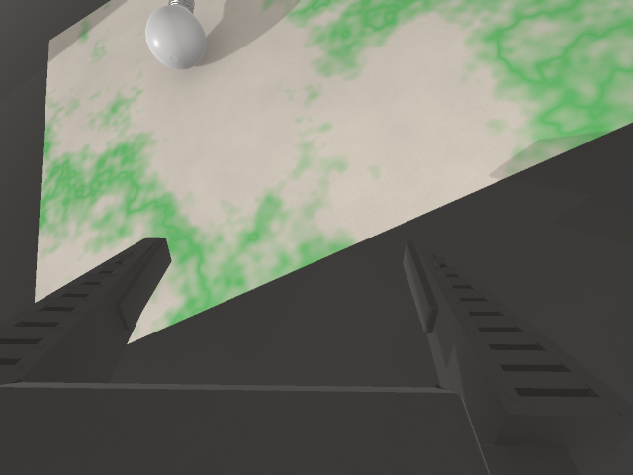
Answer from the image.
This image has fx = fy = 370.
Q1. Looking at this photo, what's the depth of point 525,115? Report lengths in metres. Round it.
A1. Approximately 0.14m.

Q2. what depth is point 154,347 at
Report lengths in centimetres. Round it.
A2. Somewhere near 16cm.

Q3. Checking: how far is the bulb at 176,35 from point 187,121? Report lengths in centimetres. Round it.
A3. roughly 4cm

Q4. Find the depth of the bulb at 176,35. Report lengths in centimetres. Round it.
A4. I'd estimate 19cm.

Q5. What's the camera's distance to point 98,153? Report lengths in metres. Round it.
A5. 0.22m, roughly.

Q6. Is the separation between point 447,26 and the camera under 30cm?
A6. Yes

